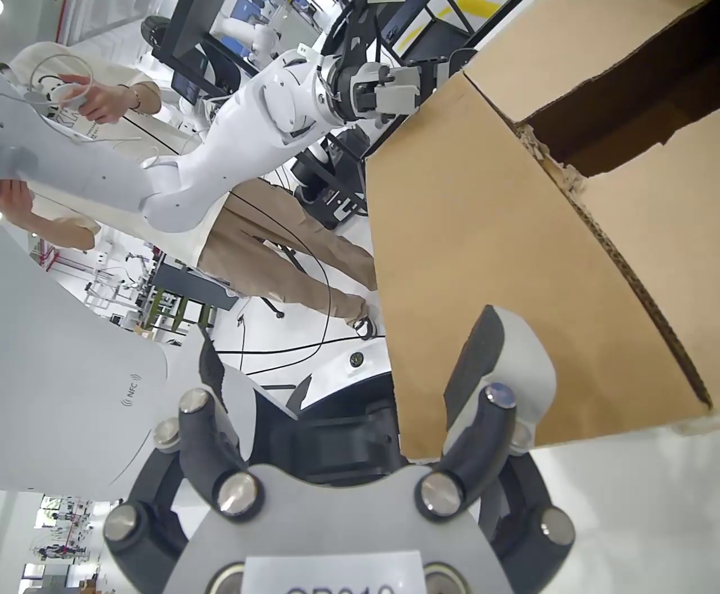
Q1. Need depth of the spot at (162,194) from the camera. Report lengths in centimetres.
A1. 43.7

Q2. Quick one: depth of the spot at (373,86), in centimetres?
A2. 27.0

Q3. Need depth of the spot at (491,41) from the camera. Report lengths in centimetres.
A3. 21.7

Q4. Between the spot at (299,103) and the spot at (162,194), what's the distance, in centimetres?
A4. 28.2

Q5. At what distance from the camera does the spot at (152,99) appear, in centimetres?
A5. 58.6

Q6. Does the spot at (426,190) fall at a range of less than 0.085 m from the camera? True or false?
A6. False

